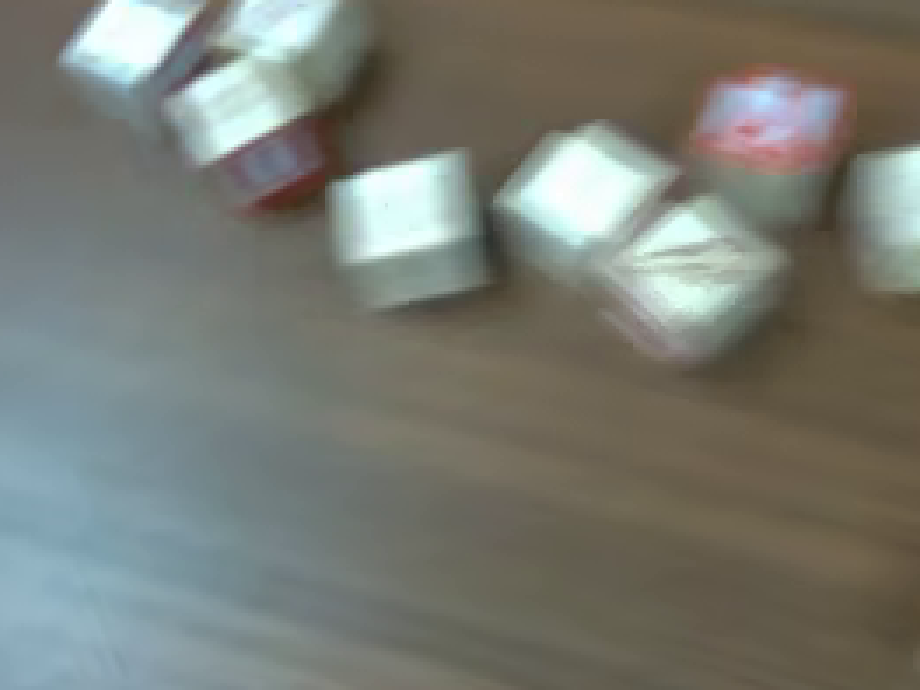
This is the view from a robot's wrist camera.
Is the breadth of the tree-marked cube at (774,113) smaller than 0.6 inches? no
